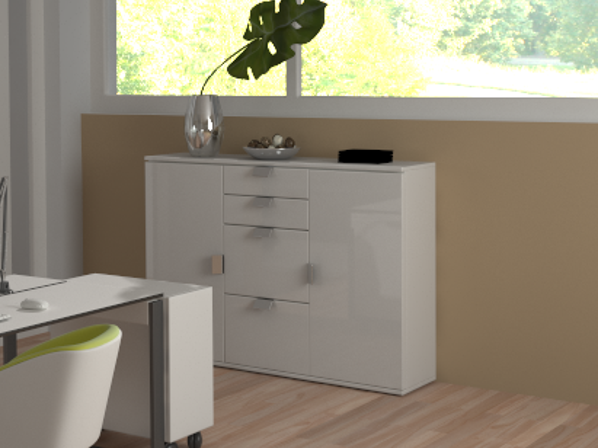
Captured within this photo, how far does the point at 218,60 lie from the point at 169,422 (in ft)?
8.79

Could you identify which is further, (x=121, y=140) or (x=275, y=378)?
(x=121, y=140)

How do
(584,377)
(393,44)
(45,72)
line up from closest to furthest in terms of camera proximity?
(584,377) → (393,44) → (45,72)

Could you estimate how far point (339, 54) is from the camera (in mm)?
6782

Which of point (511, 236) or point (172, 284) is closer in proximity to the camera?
point (172, 284)

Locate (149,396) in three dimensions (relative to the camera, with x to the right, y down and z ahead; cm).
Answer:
(-60, 68, 513)

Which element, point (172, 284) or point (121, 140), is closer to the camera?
point (172, 284)

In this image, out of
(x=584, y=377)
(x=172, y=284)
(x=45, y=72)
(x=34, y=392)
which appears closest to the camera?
(x=34, y=392)

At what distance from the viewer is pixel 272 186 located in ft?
21.3

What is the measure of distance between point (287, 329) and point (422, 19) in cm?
171

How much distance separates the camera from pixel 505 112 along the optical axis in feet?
20.8

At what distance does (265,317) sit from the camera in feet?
21.7

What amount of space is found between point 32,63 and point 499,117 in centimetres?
274

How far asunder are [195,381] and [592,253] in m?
2.04

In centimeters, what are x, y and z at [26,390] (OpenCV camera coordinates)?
(-76, 47, 358)

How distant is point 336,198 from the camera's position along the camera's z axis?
6328mm

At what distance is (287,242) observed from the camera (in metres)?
6.50

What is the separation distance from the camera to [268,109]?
7.01 meters

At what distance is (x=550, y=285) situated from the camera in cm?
624

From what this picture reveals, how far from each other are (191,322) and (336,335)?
1389mm

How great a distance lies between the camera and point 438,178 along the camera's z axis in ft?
21.2

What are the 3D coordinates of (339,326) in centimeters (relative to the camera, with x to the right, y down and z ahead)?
(19, 50, 640)

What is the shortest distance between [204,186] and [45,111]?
133cm
